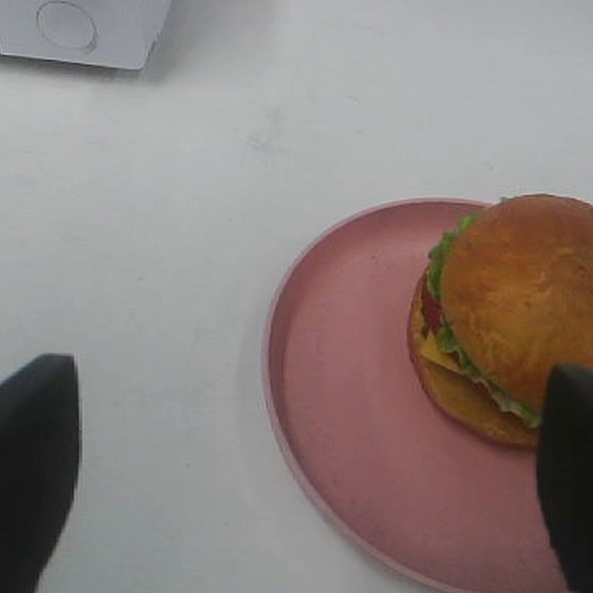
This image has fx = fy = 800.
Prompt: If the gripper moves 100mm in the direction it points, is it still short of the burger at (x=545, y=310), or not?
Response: yes

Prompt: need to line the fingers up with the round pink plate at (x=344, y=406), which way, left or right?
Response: right

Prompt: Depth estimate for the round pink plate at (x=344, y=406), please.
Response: 374mm

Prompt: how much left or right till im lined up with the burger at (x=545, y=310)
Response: 93mm to the right

